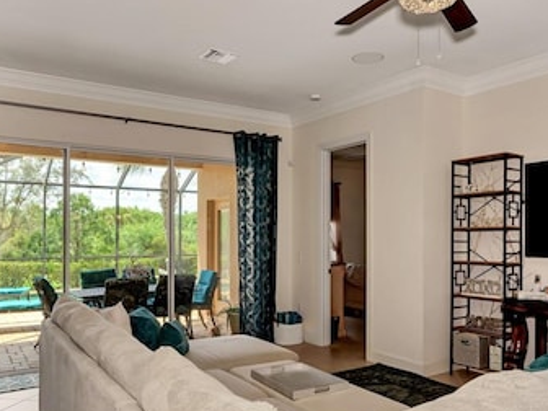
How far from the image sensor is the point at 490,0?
342cm

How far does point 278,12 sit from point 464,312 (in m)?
3.26

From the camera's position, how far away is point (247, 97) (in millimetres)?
5801

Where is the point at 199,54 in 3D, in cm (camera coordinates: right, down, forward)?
(-62, -127, 451)

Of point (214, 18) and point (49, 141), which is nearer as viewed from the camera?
point (214, 18)

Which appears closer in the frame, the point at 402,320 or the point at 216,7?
the point at 216,7

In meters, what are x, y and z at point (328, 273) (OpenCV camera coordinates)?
(0.65, 0.80, 6.05)

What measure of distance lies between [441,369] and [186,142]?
3.61 metres

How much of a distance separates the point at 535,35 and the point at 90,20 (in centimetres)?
329

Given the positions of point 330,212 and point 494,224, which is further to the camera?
point 330,212

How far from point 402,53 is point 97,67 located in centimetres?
272

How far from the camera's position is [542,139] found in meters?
4.42

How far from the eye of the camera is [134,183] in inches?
225

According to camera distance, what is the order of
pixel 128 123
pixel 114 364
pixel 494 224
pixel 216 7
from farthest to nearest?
1. pixel 128 123
2. pixel 494 224
3. pixel 216 7
4. pixel 114 364

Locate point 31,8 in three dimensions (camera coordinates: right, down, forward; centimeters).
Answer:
(-163, -132, 368)

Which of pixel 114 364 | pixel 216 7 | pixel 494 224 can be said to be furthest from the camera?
pixel 494 224

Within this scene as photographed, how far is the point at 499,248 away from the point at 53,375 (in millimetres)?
3799

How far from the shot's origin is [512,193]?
177 inches

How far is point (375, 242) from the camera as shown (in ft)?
17.3

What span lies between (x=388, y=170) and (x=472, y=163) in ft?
2.57

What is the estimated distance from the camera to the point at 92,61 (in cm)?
471

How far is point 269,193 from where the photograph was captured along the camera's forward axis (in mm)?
6329

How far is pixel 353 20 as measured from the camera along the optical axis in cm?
291
